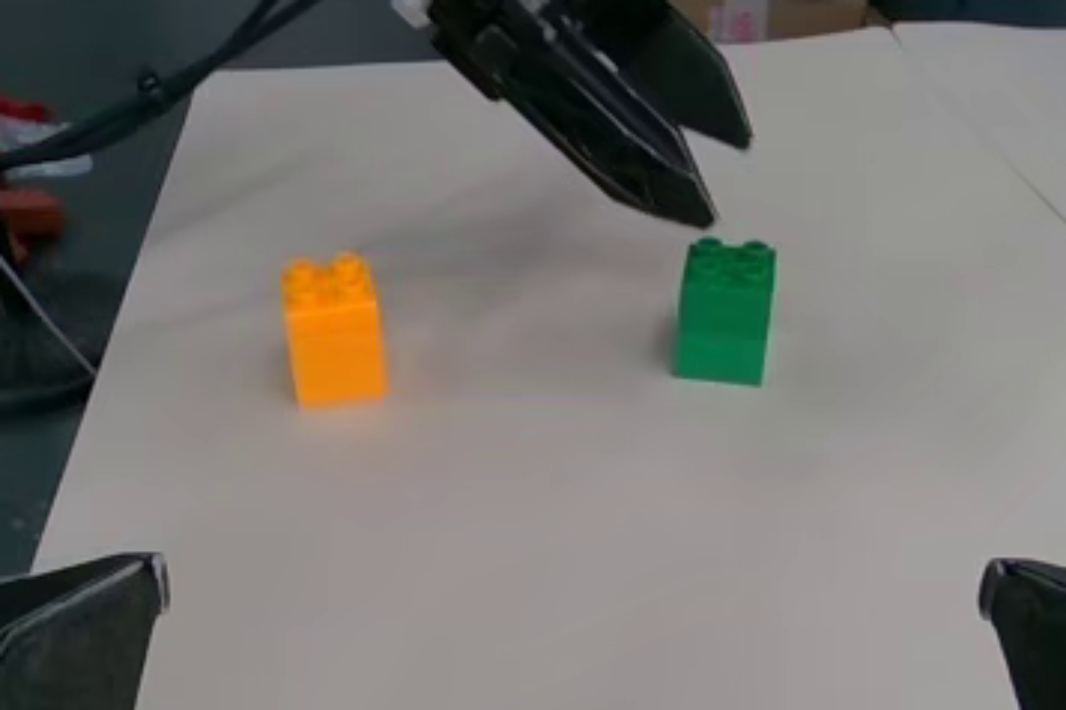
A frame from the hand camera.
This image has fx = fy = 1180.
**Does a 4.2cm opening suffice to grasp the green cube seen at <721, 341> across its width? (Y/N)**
Y

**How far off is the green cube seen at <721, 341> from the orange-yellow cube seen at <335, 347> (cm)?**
12.6cm

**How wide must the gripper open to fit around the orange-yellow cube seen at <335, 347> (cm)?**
2.9cm

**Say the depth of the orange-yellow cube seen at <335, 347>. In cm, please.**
37.8cm

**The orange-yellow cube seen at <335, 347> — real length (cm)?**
4.5cm

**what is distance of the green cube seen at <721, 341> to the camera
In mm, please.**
389mm

